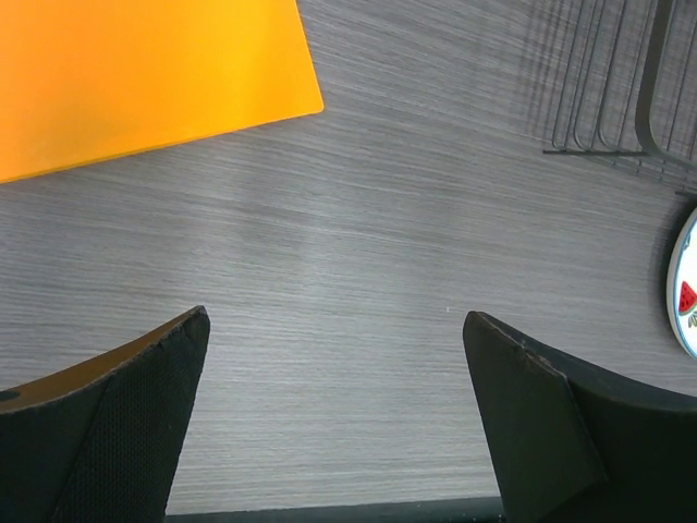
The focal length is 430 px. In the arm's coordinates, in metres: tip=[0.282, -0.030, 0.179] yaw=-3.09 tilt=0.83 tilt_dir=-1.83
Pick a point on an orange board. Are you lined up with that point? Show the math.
Orange board: at (105, 81)
Going straight down, the gripper lands at: (268, 267)
Error right in the picture: about -0.098 m
Error up in the picture: about 0.116 m
Picture right, in the arm's axes = (cos(yaw), sin(yaw)) = (cos(-3.09), sin(-3.09)) = (-0.999, -0.052)
Picture up, in the arm's axes = (-sin(yaw), cos(yaw)) = (0.052, -0.999)
Move = error right * picture right + error up * picture up = -0.098 * (-0.999, -0.052) + 0.116 * (0.052, -0.999) = (0.104, -0.111) m
New position = tip + move = (0.282, -0.030) + (0.104, -0.111) = (0.386, -0.141) m
Length of the move = sqrt(0.104^2 + (-0.111)^2) = 0.152 m
Lined up (within 0.02 m)? 0.152 >= 0.02, so no
